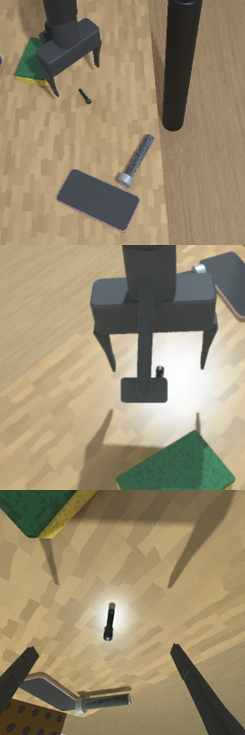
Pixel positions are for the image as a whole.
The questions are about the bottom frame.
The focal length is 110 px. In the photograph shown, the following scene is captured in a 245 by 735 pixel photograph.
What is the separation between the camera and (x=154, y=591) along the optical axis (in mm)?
122

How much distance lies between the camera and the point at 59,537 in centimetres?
9.6

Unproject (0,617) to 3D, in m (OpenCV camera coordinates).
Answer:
(-0.152, 0.006, 0.138)

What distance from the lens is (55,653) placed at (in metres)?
0.175

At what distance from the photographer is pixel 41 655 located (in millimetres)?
178

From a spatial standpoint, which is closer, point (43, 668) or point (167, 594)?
point (167, 594)

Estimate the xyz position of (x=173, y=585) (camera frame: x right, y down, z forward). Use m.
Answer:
(0.051, -0.027, 0.119)

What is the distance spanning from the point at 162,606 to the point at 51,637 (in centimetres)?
15.4

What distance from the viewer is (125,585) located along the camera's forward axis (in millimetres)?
118

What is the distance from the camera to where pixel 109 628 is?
0.446ft

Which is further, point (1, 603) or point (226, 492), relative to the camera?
point (1, 603)

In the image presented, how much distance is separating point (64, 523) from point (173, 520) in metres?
0.083

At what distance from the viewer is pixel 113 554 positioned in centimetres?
10.3

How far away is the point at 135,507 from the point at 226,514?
0.222 feet

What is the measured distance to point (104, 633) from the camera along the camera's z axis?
145mm

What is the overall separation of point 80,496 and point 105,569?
0.050 meters

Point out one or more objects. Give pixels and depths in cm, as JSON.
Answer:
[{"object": "bolt", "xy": [109, 625], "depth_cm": 13.4}, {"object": "phone", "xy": [49, 692], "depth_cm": 22.7}]
